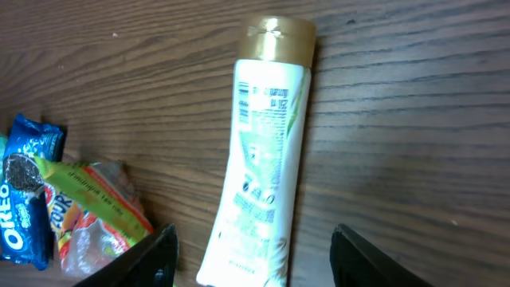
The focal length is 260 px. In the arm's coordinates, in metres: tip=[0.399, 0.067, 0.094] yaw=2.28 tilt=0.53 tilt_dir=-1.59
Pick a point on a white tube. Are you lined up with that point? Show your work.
White tube: pixel (247, 253)
Going straight down, the gripper lands at: (310, 179)
Offset right in the image ≈ -0.036 m
Offset up in the image ≈ -0.052 m
Image right, in the arm's axes = (cos(yaw), sin(yaw)) = (cos(2.28), sin(2.28)) = (-0.651, 0.759)
Image up, in the arm's axes = (-sin(yaw), cos(yaw)) = (-0.759, -0.651)
Move = offset right × image right + offset up × image up = -0.036 × (-0.651, 0.759) + (-0.052) × (-0.759, -0.651) = (0.063, 0.007) m
Goal = tip + move = (0.399, 0.067) + (0.063, 0.007) = (0.462, 0.074) m
Length of the move = √(0.063² + 0.007²) = 0.063 m
Lined up (within 0.02 m)? 0.063 ≥ 0.02, so no
